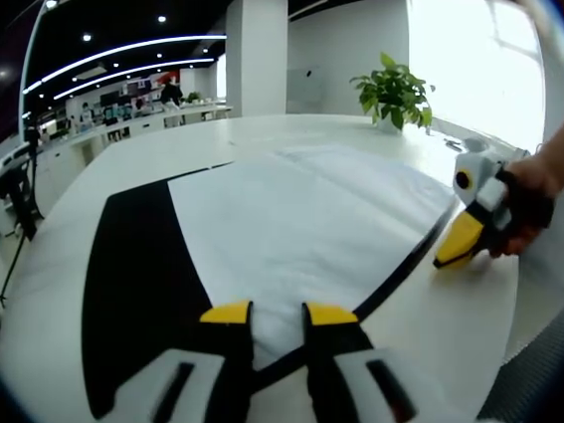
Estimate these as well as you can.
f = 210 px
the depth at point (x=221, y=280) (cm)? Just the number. 14.0
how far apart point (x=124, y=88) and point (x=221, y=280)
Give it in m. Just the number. 5.341
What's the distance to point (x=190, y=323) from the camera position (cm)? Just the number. 10.8
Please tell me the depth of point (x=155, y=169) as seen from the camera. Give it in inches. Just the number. 13.6
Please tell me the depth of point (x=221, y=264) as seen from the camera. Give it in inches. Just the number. 6.0
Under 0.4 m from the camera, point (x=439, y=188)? Yes.
